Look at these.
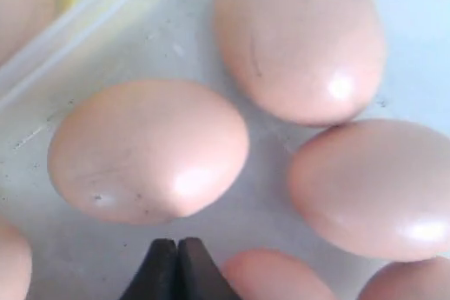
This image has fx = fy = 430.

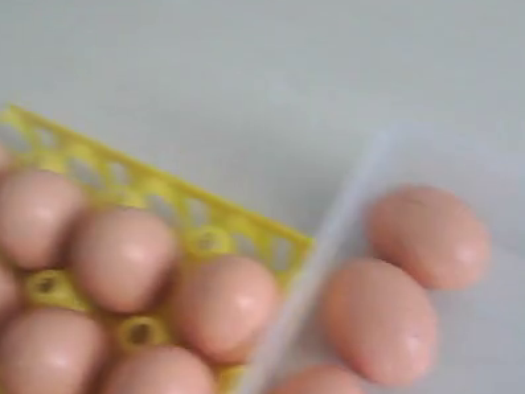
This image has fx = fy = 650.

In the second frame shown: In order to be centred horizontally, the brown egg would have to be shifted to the left.
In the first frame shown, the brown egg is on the left.
